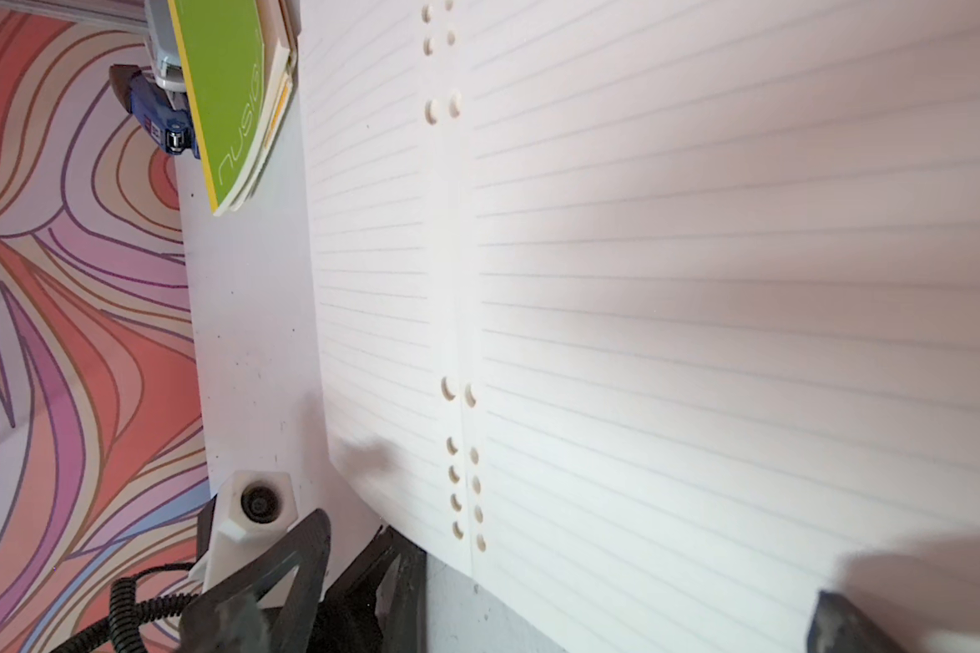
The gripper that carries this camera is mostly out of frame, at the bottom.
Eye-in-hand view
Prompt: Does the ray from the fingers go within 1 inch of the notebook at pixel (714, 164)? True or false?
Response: False.

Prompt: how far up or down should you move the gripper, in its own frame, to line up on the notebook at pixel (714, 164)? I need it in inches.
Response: 2.4 inches up.

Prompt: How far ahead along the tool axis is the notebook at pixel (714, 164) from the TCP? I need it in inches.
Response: ~2.0 inches.

